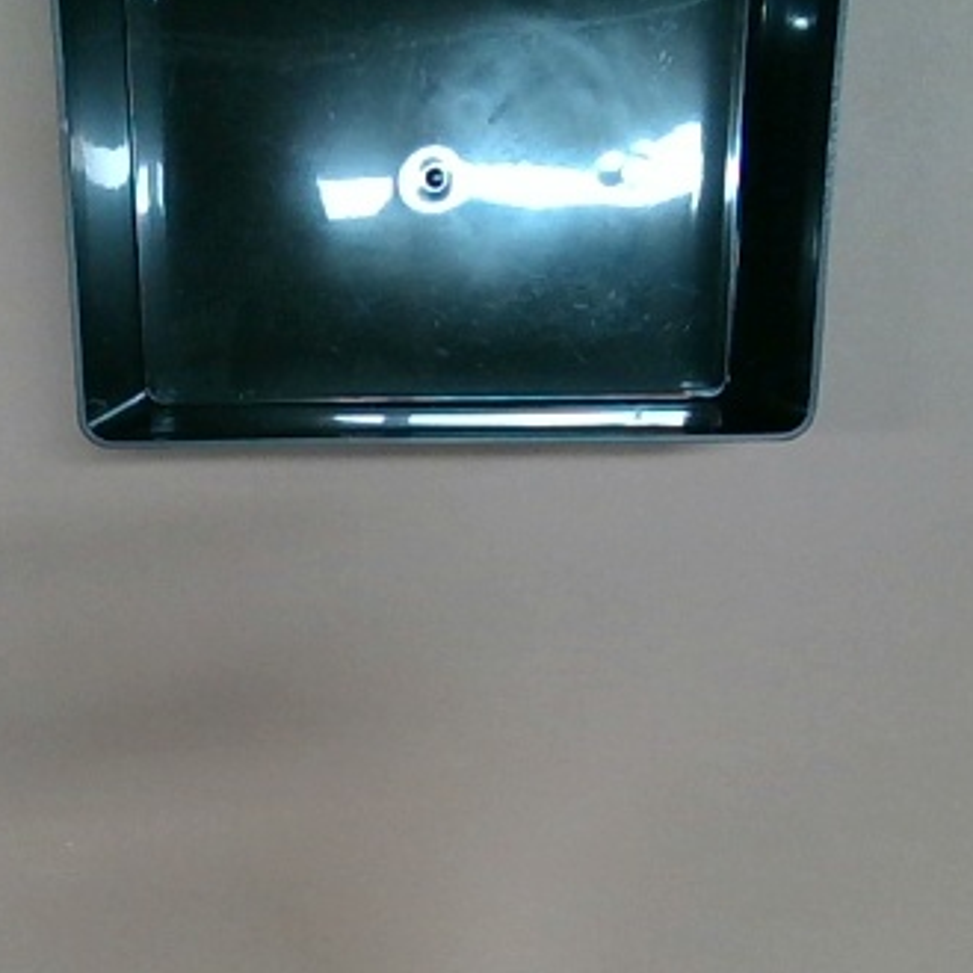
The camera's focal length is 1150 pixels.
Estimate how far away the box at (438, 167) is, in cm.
51.1
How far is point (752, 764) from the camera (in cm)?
63.8
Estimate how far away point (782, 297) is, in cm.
53.2
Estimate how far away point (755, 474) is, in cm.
59.8
